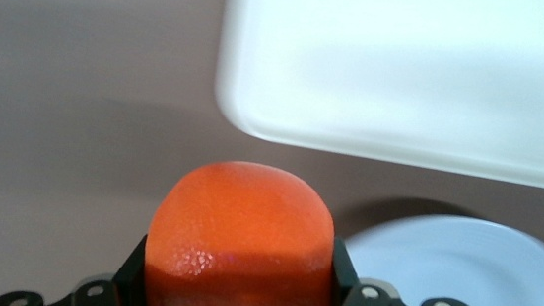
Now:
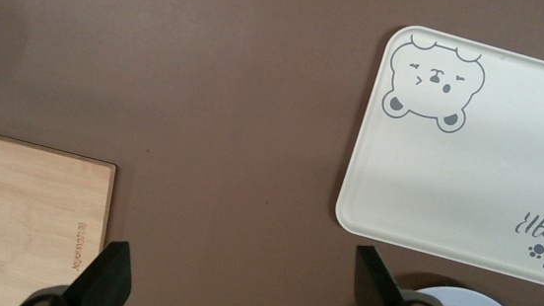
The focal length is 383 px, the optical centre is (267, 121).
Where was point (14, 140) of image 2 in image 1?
out of view
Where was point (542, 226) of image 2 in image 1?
out of view
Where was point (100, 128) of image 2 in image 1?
out of view
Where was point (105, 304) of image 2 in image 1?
on the gripper
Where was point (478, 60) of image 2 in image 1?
out of view
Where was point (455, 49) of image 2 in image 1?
out of view
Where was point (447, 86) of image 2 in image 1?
out of view
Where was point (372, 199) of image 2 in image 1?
[301, 79]
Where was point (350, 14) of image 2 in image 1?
out of view
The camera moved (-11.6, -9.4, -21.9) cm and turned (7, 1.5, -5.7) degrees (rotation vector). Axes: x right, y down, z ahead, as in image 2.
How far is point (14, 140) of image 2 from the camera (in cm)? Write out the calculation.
Same point in image 1: out of view, so can't triangulate
Estimated depth: about 49.5 cm
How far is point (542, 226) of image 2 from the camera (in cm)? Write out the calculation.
Same point in image 1: out of view, so can't triangulate
Estimated depth: about 48.2 cm
